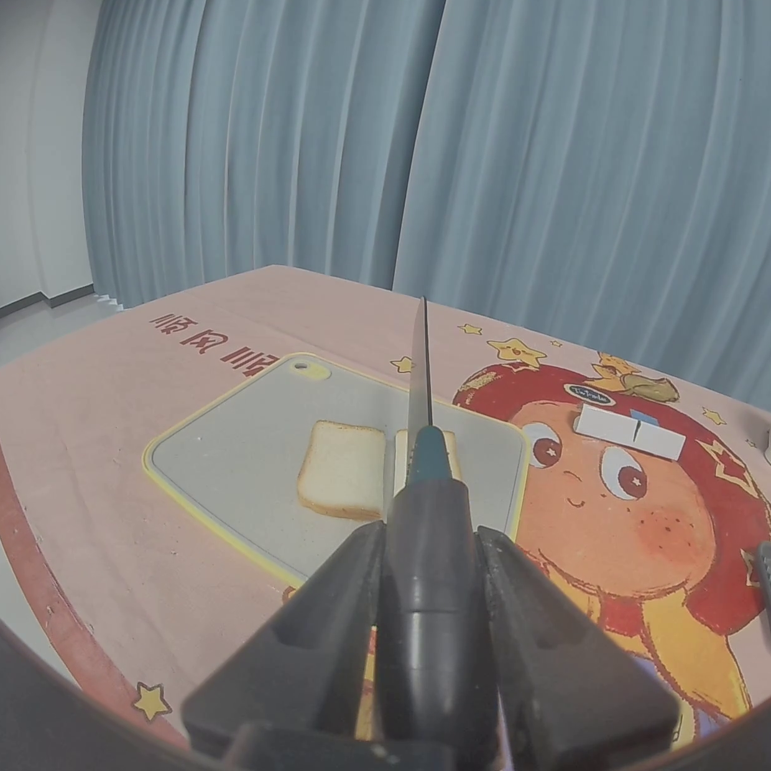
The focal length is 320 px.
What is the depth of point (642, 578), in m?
0.165
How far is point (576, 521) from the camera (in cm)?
20.6
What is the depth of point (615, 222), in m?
0.791
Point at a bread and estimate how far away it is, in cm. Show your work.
Pixel: (341, 482)
Opposite edges: (302, 464), (383, 477)
Span in pixels = √((383 - 302)² + (477 - 464)²) = 82 px
Actual span ≈ 5.3 cm
Distance = focal length × actual span / span in pixels = 320 × 5.3 / 82 = 20.7 cm
